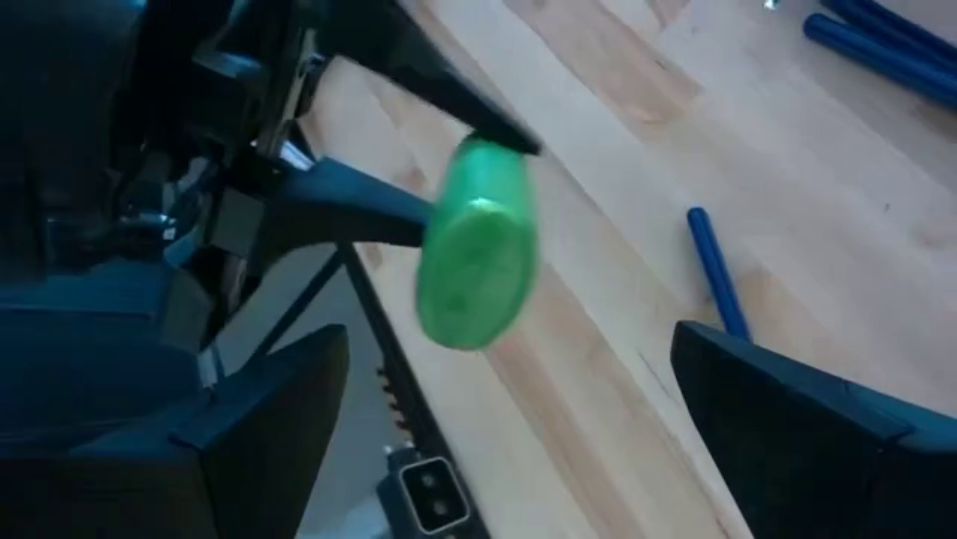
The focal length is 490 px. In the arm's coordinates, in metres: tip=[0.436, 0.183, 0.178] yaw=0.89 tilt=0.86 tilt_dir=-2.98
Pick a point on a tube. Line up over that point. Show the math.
Tube: at (477, 246)
Going straight down, the gripper lands at: (735, 354)
Gap right in the picture ≈ -0.003 m
Gap up in the picture ≈ 0.023 m
Picture right, in the arm's axes = (cos(yaw), sin(yaw)) = (cos(0.89), sin(0.89)) = (0.629, 0.777)
Picture up, in the arm's axes = (-sin(yaw), cos(yaw)) = (-0.777, 0.629)
Move = gap right × picture right + gap up × picture up = -0.003 × (0.629, 0.777) + 0.023 × (-0.777, 0.629) = (-0.020, 0.012) m
New position = tip + move = (0.436, 0.183) + (-0.020, 0.012) = (0.416, 0.195) m
Distance to move = √((-0.020)² + 0.012²) = 0.023 m
Lined up already (within 0.02 m)? 0.023 ≥ 0.02, so no
